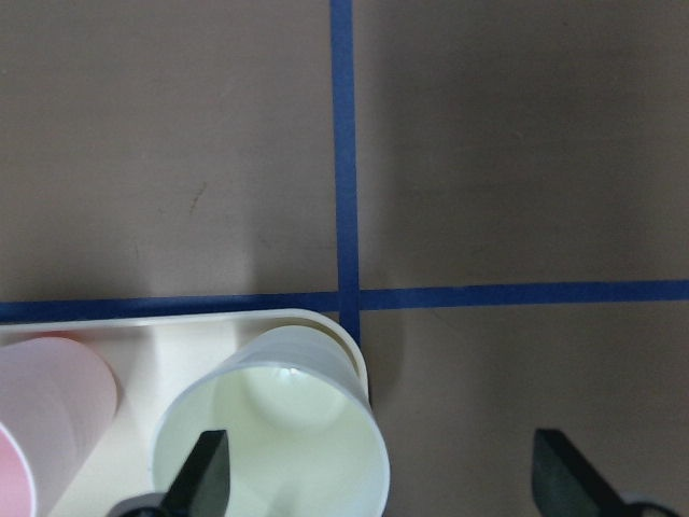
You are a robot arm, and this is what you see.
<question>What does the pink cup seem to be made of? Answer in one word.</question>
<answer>Plastic</answer>
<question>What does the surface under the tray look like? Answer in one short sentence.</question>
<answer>It is a plain grey-brown surface marked with crossing strips of blue tape.</answer>
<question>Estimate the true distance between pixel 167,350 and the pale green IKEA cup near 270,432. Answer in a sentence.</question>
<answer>The segment joining pixel 167,350 and the pale green IKEA cup near 270,432 has a length of 6 cm.</answer>
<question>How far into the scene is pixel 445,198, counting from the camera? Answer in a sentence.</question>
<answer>Relative to the camera, pixel 445,198 sits at a depth of 23 cm.</answer>
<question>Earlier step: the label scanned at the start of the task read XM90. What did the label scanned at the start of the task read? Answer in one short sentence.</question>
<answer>The label read XM90.</answer>
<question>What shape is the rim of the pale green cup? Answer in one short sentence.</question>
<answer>The rim is round.</answer>
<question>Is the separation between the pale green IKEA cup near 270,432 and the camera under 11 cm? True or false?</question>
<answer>False.</answer>
